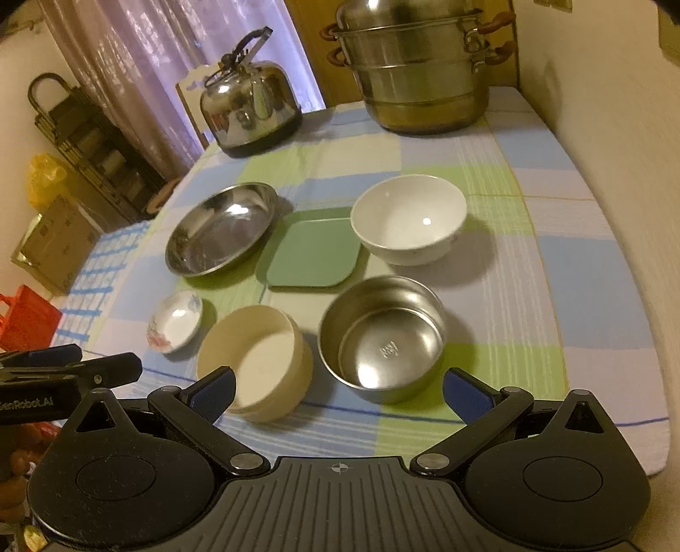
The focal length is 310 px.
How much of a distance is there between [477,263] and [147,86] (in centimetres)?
215.2

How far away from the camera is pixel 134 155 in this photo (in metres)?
1.920

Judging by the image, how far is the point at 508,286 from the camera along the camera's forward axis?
29.8 cm

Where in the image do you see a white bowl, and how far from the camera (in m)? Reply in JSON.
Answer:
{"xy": [408, 218], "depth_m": 0.358}

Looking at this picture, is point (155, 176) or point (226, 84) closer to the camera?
point (226, 84)

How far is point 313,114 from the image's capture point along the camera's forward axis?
0.722m

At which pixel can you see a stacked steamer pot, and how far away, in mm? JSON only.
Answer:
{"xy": [416, 67], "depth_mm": 399}

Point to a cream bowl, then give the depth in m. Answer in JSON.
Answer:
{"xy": [255, 363], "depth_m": 0.335}

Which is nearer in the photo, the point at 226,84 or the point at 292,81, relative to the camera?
the point at 226,84

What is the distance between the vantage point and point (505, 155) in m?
0.421

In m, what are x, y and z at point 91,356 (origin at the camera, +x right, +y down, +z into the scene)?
(-0.447, 0.116, 0.442)

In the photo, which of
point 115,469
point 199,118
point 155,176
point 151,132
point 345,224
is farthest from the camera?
point 155,176

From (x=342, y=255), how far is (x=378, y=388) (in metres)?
0.200

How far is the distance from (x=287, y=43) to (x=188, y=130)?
2.845 feet

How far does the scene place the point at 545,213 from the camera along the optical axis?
1.098ft

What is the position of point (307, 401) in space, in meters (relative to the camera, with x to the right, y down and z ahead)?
(-0.029, 0.105, 0.295)

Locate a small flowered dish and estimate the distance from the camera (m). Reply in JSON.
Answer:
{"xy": [175, 322], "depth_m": 0.417}

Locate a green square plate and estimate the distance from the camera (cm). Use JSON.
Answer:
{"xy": [313, 254], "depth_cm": 41.0}

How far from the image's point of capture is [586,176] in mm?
349

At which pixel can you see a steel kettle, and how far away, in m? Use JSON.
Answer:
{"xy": [248, 113], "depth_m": 0.590}

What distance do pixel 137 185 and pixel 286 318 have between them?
2.465m

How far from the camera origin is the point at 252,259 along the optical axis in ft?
1.468

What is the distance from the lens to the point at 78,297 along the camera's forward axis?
3.797ft
